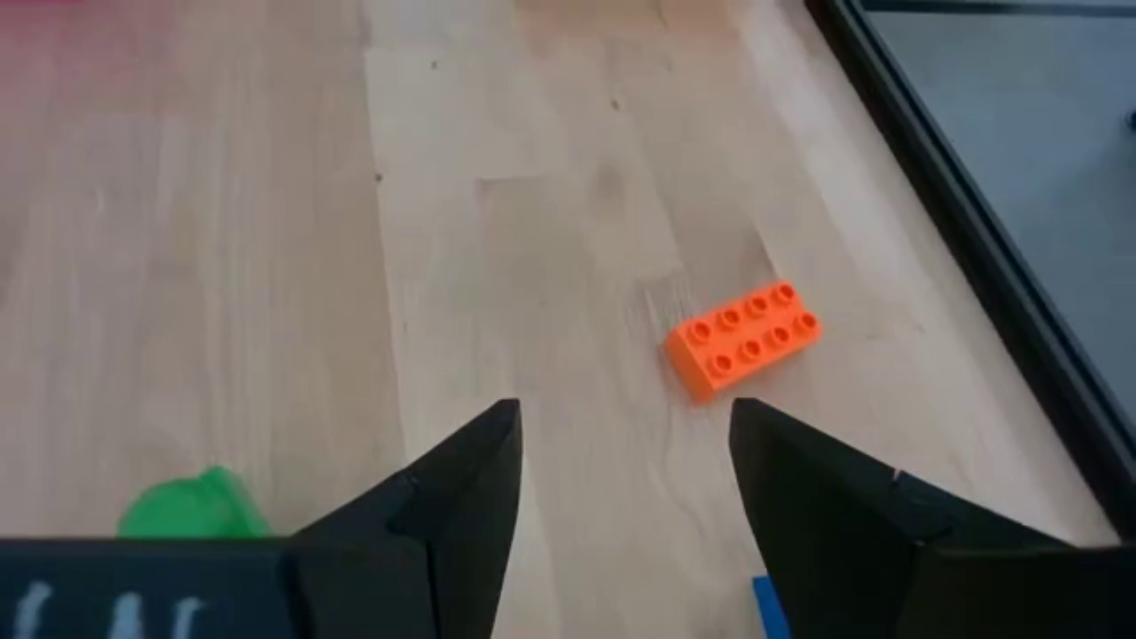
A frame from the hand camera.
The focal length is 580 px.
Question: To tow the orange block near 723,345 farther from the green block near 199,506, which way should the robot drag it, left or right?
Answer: right

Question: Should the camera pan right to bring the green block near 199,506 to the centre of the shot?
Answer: no

